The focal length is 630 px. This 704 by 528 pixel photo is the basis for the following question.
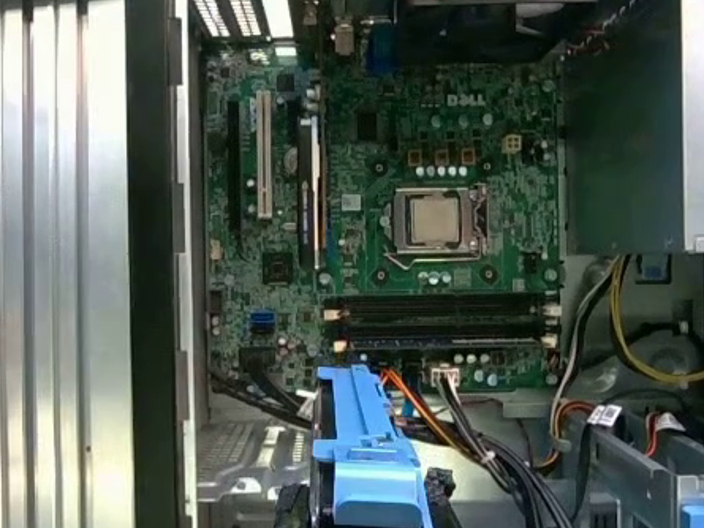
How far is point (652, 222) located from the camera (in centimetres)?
33.0

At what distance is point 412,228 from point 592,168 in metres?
0.121

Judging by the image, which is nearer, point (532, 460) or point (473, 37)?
point (473, 37)

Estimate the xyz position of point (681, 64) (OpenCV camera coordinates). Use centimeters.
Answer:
(15.5, -9.5, 30.0)

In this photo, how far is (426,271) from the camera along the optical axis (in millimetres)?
436

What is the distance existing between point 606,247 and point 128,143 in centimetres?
28.0

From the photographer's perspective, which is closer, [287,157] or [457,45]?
[457,45]

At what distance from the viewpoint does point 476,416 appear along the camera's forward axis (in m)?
0.449

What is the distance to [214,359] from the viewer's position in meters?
0.428

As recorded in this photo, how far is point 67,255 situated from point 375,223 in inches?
8.85

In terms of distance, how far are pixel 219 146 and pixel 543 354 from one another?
0.268 meters

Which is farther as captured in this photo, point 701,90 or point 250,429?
point 250,429

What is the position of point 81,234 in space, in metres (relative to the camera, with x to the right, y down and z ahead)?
(-0.197, -0.021, 0.446)

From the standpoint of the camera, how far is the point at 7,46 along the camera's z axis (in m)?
0.444

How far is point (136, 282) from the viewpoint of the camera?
274 mm

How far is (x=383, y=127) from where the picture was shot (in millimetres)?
435

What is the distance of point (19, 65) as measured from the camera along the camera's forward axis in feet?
1.458
